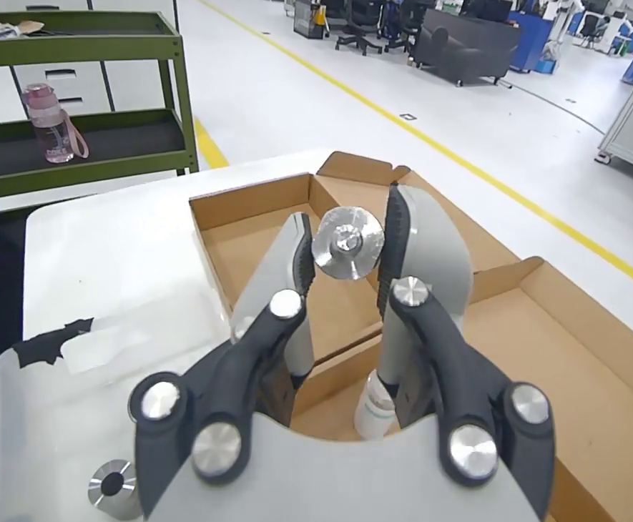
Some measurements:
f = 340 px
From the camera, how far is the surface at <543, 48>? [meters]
3.34m
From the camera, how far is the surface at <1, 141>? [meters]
1.06m
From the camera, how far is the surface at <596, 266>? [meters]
1.35m
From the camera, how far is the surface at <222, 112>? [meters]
2.23m
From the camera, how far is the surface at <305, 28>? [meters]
3.80m
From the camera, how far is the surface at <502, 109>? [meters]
2.64m
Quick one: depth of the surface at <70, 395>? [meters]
0.41m
